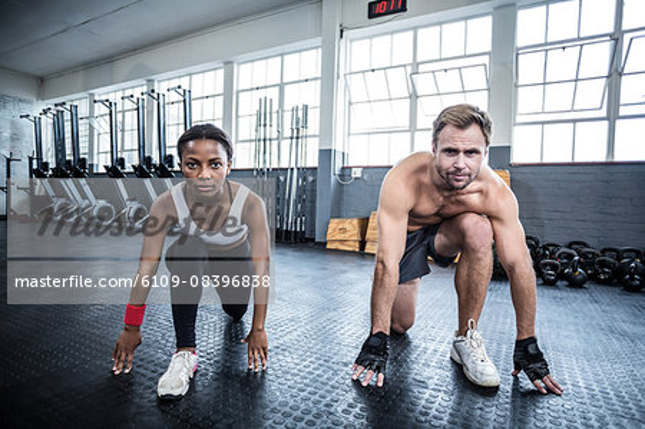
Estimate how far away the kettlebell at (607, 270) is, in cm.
319.3
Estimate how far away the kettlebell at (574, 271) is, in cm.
300.8
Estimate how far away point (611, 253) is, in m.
3.524
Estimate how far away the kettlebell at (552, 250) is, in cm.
346.7
